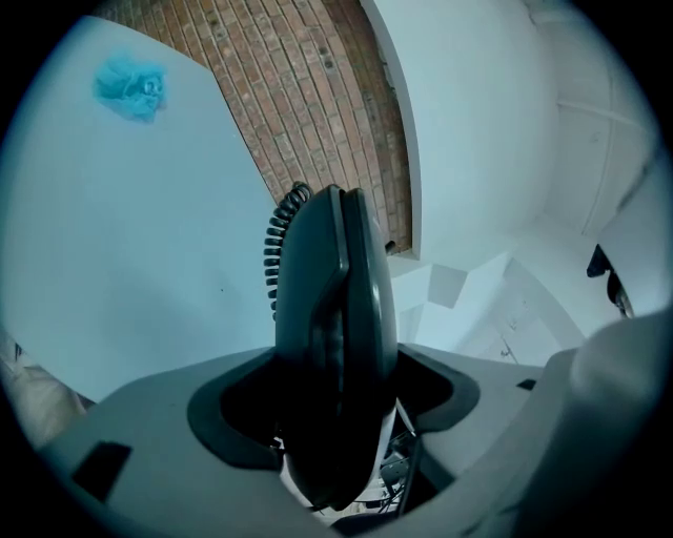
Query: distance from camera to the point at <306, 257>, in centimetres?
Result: 9.5 centimetres
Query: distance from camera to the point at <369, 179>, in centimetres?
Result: 69.1 centimetres
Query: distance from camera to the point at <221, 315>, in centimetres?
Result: 22.4 centimetres
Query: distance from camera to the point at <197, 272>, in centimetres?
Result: 20.2 centimetres
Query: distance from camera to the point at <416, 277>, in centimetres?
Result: 91.3 centimetres
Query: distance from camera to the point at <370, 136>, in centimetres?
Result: 56.4 centimetres
